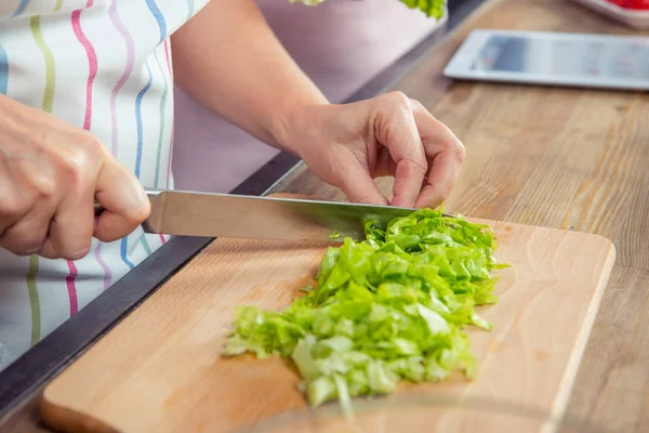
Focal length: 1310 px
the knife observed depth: 875 mm
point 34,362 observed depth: 780 mm
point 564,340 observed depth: 779 mm
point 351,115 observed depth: 960 mm
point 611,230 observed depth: 932 mm
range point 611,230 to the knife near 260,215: 255 mm
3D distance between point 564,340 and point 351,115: 265 mm
